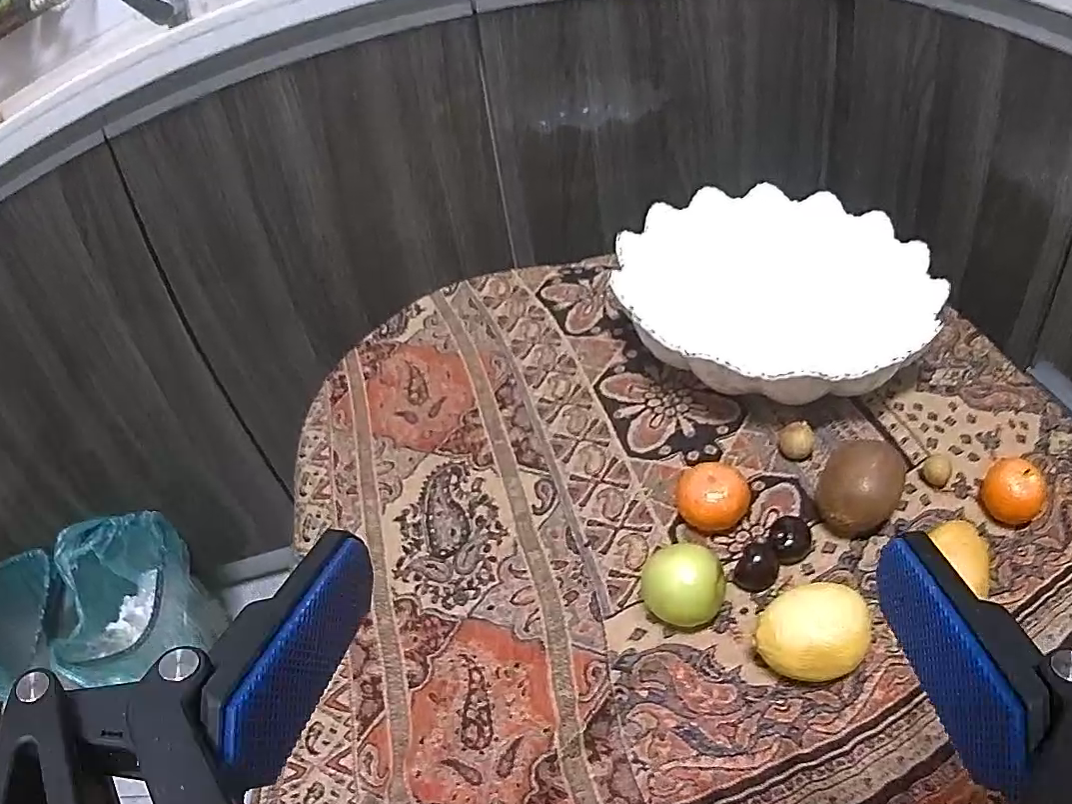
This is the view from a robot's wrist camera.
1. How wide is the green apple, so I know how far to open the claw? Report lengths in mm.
The green apple: about 47 millimeters.
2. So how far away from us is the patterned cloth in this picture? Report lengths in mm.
About 296 millimeters.
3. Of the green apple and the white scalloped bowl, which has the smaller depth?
Closer: the green apple
